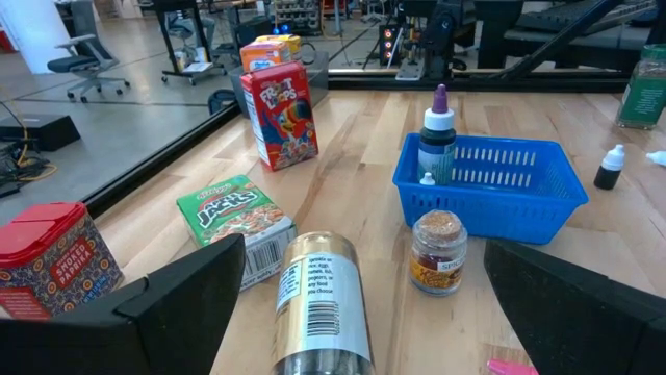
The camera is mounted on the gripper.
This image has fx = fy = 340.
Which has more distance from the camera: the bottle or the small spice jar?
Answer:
bottle
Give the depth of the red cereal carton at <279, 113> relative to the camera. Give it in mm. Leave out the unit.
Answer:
480
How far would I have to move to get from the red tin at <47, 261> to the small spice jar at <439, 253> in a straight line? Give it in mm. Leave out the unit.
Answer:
302
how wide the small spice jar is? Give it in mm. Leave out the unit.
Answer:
44
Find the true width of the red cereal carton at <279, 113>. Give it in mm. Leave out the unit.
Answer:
88
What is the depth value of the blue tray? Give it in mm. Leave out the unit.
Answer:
428
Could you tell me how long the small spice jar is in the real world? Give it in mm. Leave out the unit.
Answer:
73
